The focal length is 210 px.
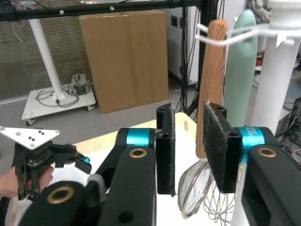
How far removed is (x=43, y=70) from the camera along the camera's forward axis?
2.450 metres

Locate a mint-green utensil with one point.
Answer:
(243, 66)

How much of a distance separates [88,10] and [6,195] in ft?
3.047

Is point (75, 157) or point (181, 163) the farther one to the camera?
point (181, 163)

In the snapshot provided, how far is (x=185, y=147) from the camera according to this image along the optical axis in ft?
2.110

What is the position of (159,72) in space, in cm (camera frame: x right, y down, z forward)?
(9.6, -41.7, 208.7)

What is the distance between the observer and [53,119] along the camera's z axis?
6.861ft

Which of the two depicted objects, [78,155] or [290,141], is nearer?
[78,155]

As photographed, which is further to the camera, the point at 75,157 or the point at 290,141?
the point at 290,141

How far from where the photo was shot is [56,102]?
87.19 inches

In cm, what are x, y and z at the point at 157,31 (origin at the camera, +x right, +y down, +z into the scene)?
(6.9, -75.1, 188.5)

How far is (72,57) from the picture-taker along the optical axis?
2425 millimetres

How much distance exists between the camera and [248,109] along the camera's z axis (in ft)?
6.562

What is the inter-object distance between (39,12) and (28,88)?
5.653ft

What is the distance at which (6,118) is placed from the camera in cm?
220.7

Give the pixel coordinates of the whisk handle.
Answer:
(211, 70)

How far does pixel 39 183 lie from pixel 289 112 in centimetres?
176.9

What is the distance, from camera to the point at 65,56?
239.5 centimetres

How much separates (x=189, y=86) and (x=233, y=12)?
0.902m
